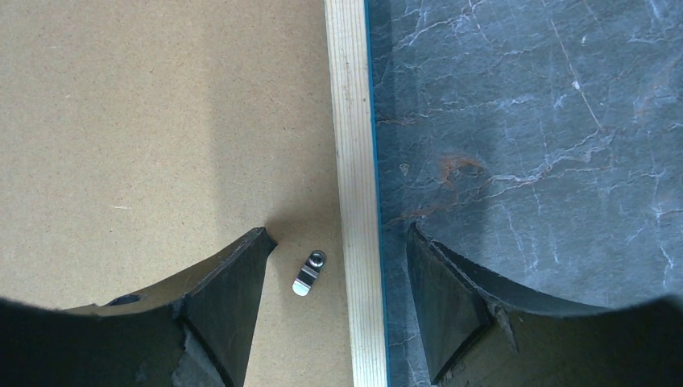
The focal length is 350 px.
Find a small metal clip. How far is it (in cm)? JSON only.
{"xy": [314, 264], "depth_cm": 15.3}
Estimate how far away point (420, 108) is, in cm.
14.4
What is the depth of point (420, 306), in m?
0.123
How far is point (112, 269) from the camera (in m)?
0.169
